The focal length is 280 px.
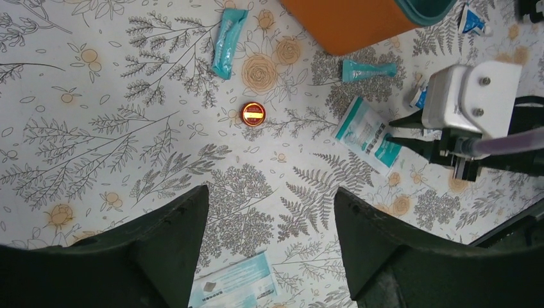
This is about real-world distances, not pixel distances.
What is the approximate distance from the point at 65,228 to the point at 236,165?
17.0 centimetres

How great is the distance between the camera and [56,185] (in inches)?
9.76

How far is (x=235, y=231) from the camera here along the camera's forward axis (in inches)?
11.99

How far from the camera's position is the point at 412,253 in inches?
2.53

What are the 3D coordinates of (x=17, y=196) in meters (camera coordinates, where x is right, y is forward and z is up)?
(-0.225, 0.240, -0.035)

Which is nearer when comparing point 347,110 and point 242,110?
point 242,110

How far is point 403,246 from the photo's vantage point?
2.76 inches

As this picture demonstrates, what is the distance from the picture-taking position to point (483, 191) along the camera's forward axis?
0.418m

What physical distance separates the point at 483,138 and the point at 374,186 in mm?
182

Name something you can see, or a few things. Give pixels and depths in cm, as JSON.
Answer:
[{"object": "small red tin", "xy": [252, 113], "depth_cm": 28.7}]

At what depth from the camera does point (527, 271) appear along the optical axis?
0.039 m

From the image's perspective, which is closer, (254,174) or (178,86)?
(178,86)

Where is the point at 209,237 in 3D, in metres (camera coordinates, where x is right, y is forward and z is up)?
(-0.069, 0.297, -0.086)

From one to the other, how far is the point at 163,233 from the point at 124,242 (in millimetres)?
17

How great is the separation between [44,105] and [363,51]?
330 millimetres

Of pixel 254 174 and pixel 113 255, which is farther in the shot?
pixel 254 174

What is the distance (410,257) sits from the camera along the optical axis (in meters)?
0.065

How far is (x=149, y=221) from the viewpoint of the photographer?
3.66 inches
